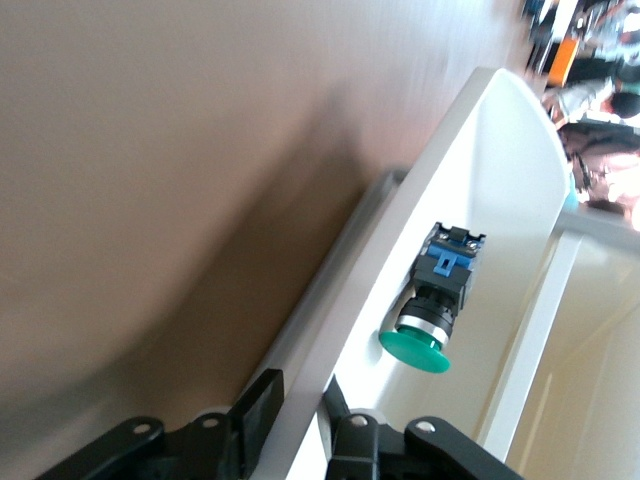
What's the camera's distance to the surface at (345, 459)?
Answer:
3.6 in
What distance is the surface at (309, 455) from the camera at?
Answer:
3.7 in
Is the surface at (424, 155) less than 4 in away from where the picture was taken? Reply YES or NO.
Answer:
NO
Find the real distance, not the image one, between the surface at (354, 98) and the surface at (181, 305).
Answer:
6.6 in
